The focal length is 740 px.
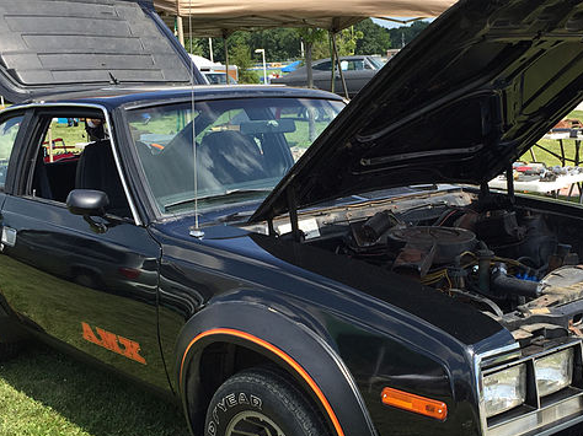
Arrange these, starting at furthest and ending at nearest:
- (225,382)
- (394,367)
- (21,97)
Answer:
(21,97) > (225,382) > (394,367)

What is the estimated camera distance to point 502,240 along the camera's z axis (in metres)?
3.47

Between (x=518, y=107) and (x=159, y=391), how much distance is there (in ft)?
6.65

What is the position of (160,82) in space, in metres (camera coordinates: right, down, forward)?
(-1.09, -1.13, 6.38)

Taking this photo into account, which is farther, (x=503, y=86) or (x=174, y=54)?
(x=174, y=54)

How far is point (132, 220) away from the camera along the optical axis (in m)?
3.18

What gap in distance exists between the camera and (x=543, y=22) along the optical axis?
97.7 inches

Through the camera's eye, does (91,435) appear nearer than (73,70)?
Yes

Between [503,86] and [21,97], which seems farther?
[21,97]

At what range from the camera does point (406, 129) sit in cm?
297

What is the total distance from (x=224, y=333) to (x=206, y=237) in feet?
1.57

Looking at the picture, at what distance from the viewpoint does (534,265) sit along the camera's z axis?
331cm

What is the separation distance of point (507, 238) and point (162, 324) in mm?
1655

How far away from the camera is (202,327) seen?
2.68 m

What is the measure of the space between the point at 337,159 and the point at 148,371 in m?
1.22

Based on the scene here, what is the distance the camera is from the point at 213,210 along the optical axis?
3218 millimetres

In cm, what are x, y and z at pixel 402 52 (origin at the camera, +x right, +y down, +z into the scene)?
(33, -50, 223)

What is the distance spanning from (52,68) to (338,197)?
3.42 m

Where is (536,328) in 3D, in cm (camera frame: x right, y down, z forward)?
(77, 35, 225)

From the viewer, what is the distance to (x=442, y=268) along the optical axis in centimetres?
296

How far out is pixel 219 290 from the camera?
2706 mm

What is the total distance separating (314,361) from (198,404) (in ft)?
2.49

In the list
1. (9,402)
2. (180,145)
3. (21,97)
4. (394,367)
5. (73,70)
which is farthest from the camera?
(73,70)
